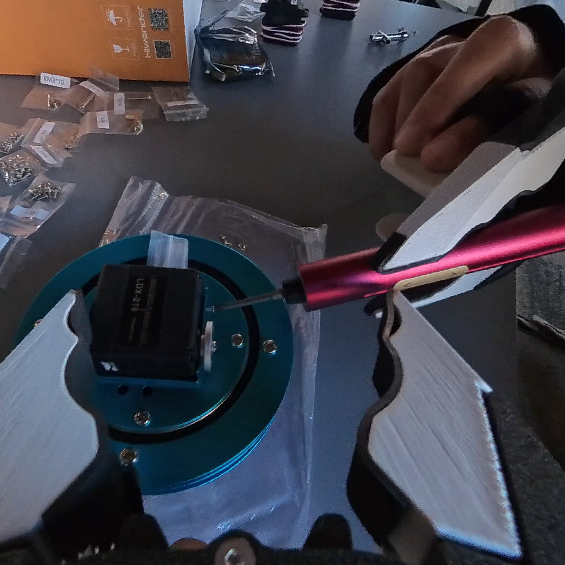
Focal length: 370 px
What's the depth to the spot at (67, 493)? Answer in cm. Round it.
approx. 6 centimeters

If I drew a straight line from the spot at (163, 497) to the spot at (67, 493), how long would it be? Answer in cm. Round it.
approx. 15 centimeters

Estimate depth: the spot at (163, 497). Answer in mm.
approx. 179 millimeters

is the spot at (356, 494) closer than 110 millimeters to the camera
yes

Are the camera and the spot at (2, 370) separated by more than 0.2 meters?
no

